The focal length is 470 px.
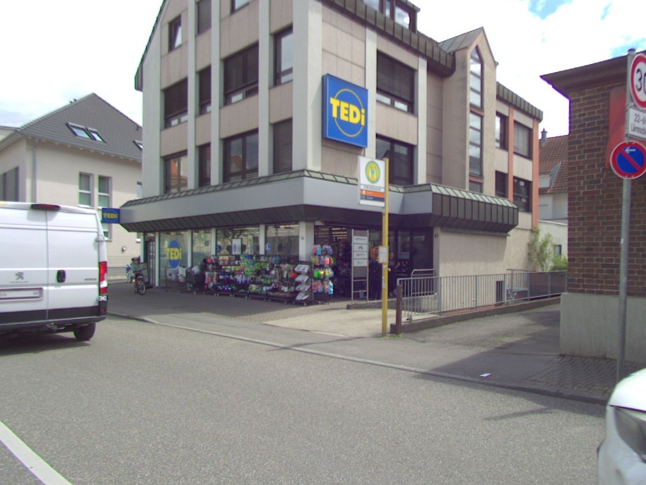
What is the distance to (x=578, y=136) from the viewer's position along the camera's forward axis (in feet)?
22.5

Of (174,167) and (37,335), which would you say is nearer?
(37,335)

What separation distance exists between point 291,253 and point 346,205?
118 inches

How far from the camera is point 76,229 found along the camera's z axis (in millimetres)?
8384

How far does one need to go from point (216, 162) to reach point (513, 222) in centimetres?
1283

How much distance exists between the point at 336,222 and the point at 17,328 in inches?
360

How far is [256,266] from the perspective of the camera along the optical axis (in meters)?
15.9

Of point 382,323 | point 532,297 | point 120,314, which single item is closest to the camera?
point 120,314

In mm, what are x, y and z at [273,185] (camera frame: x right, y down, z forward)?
(-1469, -1675, 14543)

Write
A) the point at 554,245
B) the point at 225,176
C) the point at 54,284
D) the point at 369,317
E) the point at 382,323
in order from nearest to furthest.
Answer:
the point at 54,284
the point at 382,323
the point at 369,317
the point at 225,176
the point at 554,245

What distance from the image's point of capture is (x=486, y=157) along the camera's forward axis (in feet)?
71.1

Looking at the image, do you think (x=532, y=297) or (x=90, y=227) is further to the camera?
(x=532, y=297)

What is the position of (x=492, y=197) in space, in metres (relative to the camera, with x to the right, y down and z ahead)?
(7.23, -1.87, 19.53)

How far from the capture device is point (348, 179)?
1526 cm

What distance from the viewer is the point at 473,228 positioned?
60.0 ft

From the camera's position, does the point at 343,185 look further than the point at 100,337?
Yes

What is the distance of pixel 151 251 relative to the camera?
76.9ft

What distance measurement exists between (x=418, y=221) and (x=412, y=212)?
1.23 ft

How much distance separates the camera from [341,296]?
17.7 metres

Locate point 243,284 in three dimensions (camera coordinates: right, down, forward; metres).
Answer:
(-2.75, 1.42, 16.77)

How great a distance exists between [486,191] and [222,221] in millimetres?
12190

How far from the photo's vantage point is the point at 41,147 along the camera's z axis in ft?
95.5

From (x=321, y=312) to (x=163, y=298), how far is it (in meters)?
7.76
